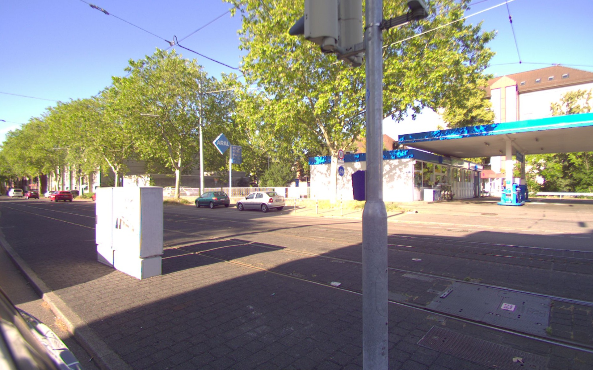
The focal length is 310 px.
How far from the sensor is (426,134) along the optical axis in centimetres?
2191

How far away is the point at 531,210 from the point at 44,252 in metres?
21.1

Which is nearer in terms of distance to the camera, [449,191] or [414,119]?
[414,119]

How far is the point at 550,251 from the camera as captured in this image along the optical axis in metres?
6.53

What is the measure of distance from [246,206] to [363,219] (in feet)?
31.0

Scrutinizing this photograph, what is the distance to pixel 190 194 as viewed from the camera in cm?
3576

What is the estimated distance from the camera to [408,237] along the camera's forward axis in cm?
852

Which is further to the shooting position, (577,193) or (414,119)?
(577,193)

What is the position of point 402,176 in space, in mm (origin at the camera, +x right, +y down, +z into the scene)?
(8350, -556, 23168)

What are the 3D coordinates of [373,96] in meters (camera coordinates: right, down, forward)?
(0.50, -0.52, 1.87)

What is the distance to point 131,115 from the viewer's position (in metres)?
27.7

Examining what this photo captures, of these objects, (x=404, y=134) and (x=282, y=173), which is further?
(x=282, y=173)

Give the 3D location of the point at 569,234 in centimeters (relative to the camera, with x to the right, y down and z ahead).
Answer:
(878, 155, 976)

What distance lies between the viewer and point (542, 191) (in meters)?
43.3

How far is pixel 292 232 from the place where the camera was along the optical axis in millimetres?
9566

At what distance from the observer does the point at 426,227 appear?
473 inches

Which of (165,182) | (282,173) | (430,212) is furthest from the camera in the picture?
(165,182)

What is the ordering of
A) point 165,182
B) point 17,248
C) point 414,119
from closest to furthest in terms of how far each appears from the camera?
point 17,248 < point 414,119 < point 165,182

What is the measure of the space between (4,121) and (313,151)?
48.9m

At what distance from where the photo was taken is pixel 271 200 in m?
21.1

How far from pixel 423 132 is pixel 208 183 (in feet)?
127

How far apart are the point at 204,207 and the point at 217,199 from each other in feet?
6.23

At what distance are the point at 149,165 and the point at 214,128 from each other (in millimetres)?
38272
